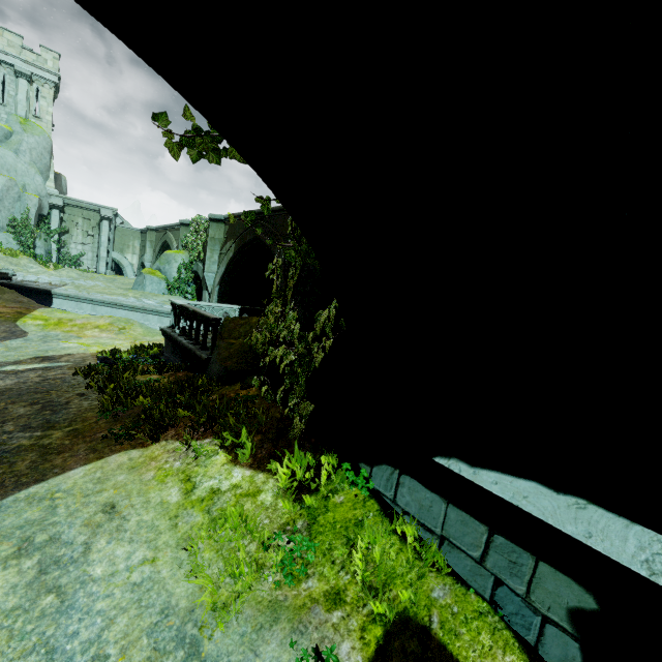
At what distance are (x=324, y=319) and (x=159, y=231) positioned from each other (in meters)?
27.4

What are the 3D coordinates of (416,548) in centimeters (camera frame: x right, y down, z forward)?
(98, 250, 380)

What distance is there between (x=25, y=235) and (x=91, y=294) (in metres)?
15.9

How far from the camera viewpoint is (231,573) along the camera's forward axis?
3.28 m

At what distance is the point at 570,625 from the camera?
2.84 metres

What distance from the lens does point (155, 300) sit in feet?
59.0

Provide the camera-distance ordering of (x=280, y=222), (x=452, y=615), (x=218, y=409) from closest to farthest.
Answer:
(x=452, y=615) < (x=218, y=409) < (x=280, y=222)

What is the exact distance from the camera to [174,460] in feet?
15.9

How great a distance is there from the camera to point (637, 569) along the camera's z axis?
2463mm

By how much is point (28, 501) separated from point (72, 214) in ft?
109

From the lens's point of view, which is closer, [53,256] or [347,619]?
[347,619]

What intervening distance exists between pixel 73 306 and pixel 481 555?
1821cm

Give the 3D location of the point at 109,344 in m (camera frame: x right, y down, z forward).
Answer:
(-7.86, 0.49, 11.72)

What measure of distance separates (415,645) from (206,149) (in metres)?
5.34

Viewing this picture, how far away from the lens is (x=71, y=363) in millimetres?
9445

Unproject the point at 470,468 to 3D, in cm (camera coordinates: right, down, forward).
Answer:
(148, 145, 351)

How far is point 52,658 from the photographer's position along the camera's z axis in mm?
2748

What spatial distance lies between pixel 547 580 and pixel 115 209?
1468 inches

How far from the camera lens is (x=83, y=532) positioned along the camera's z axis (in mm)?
3707

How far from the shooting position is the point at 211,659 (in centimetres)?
285

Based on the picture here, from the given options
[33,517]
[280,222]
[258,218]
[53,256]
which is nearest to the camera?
[33,517]

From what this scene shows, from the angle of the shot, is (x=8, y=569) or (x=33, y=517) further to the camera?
(x=33, y=517)

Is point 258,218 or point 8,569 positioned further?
point 258,218
